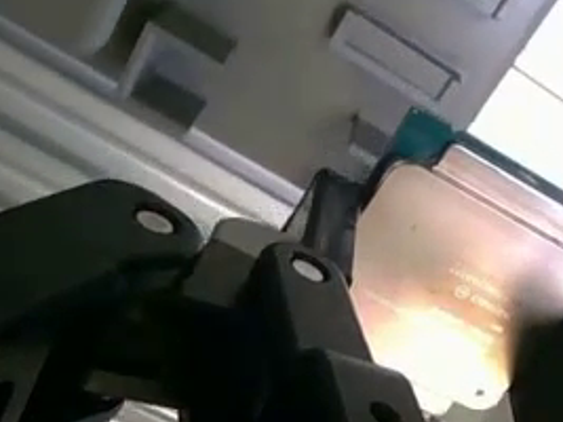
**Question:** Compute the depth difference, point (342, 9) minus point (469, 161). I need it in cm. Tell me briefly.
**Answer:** The range offset of point (342, 9) beyond point (469, 161) is 24.3 cm.

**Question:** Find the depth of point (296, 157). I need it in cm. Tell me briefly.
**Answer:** Relative to the camera, point (296, 157) sits at a depth of 40.8 cm.

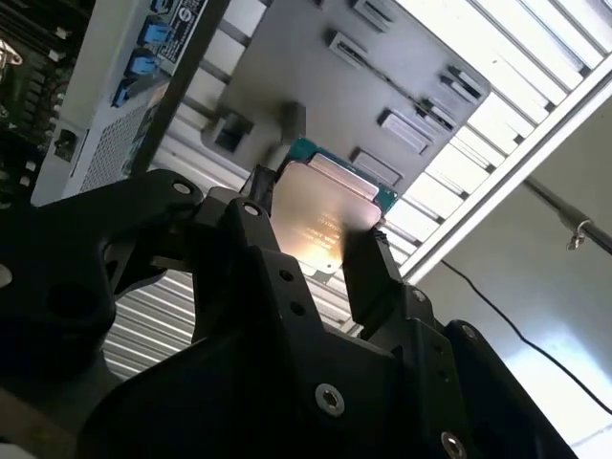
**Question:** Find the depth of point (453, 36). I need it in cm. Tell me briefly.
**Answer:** Relative to the camera, point (453, 36) sits at a depth of 34.9 cm.

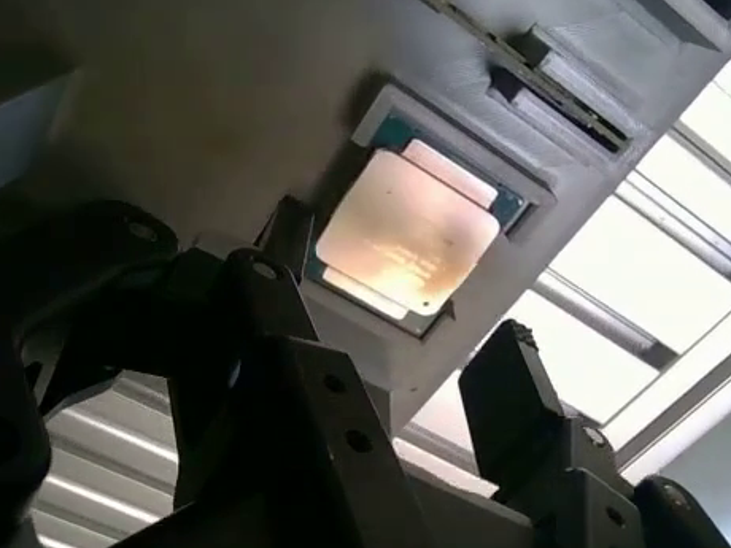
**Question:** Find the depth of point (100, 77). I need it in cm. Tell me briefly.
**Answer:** Relative to the camera, point (100, 77) sits at a depth of 17.1 cm.

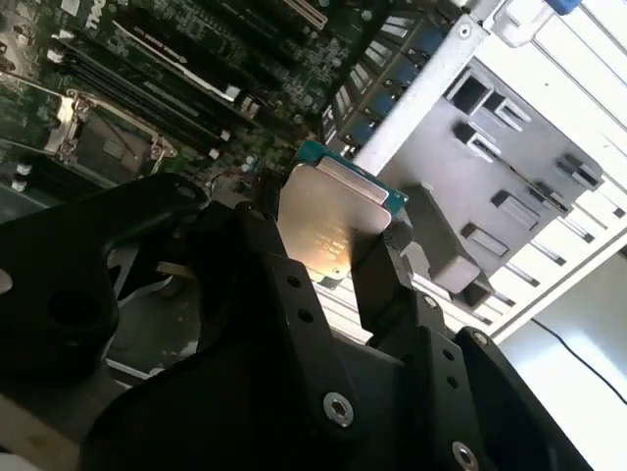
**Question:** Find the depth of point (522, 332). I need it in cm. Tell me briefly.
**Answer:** Relative to the camera, point (522, 332) sits at a depth of 53.6 cm.

